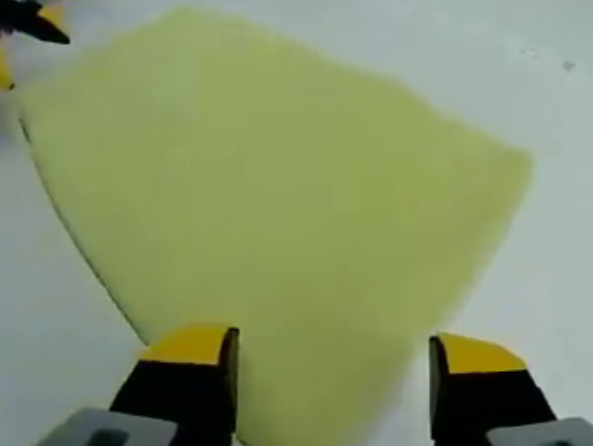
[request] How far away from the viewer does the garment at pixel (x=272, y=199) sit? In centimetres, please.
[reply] Depth: 19.3 centimetres.
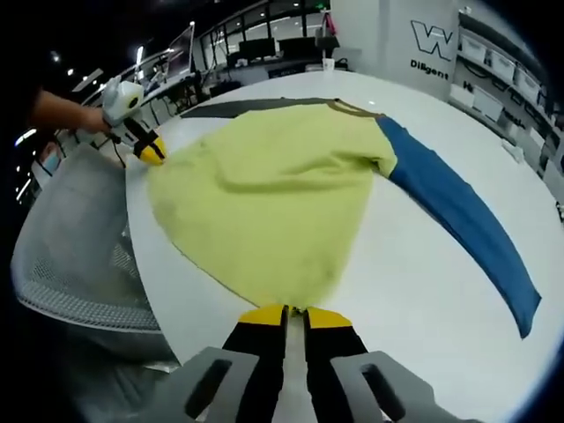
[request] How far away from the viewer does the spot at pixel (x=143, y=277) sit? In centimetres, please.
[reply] Depth: 14.2 centimetres.
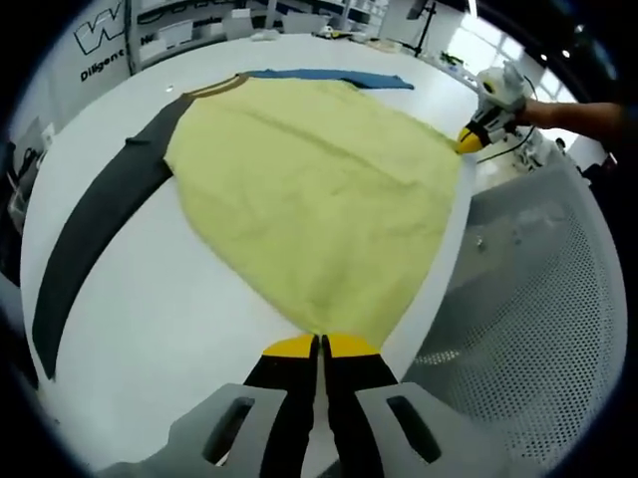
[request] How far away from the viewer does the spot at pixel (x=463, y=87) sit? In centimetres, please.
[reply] Depth: 91.9 centimetres.
